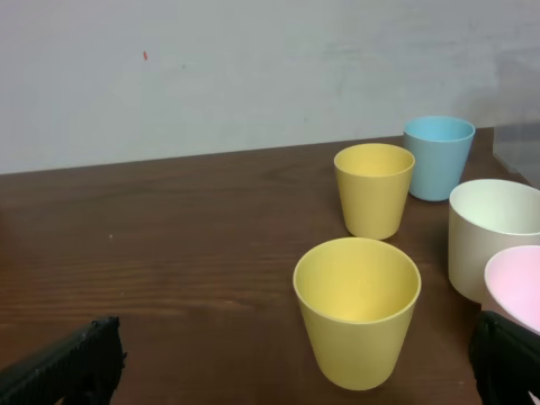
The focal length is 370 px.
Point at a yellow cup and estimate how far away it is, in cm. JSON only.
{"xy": [357, 277], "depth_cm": 26.7}
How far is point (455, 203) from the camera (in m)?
0.300
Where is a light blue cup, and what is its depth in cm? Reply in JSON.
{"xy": [429, 145], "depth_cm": 38.3}
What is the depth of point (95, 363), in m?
0.083
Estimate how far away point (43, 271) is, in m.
0.389
